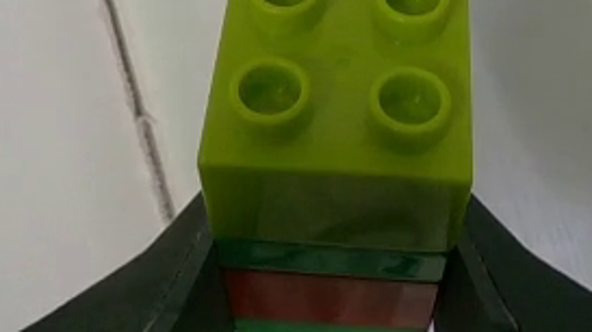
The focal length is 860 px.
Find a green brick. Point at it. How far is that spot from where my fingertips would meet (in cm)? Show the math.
Where the fingertips would meet: at (333, 206), depth ≈ 14.9 cm
Green brick: at (337, 142), depth ≈ 9.8 cm
Forward = object depth − fingertip depth = 9.8 − 14.9 = -5.1 cm
Right of the fingertips ≈ 0.1 cm
Down from the fingertips ≈ -1.5 cm
Straight-line distance = √(forward² + right² + down²) = √((-5.1)² + 0.1² + (-1.5)²) = 5.3 cm
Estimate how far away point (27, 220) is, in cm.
34.8
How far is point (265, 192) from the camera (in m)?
0.10
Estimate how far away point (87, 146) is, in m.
0.33
